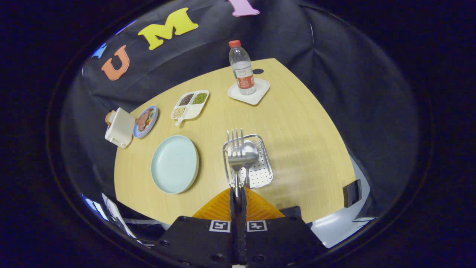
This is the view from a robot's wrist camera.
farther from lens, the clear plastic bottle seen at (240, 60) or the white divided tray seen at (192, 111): white divided tray
